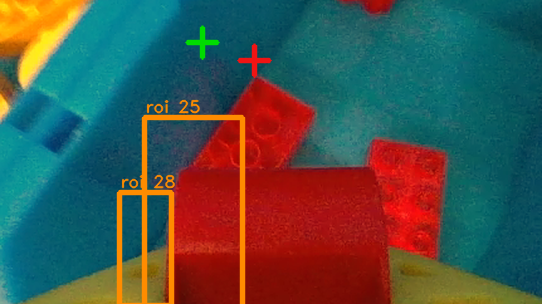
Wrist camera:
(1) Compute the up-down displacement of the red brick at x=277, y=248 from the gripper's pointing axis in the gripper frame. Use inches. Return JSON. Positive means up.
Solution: {"up_in": 0.9}
